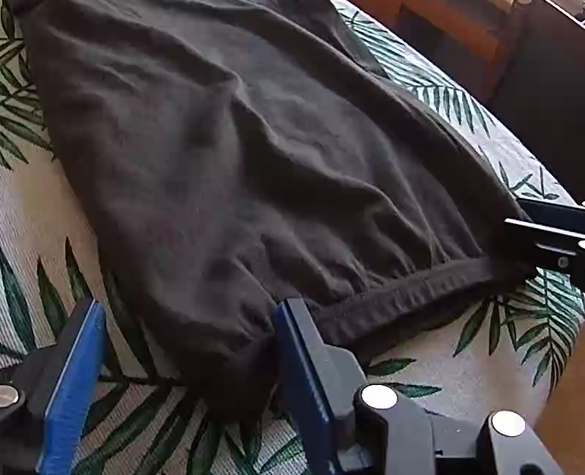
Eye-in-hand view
(1) What's the z-distance of point (365, 243) from the camera? In inches, please.
Solution: roughly 6.4in
(2) Need depth of point (575, 272) from the camera. In inches, please.
Solution: roughly 6.9in
(3) Is it the case that point (200, 312) lies farther from the camera than point (496, 23)?
Solution: no
(4) From this vantage point, how far off is point (420, 351)? In inches, please.
Solution: roughly 6.2in
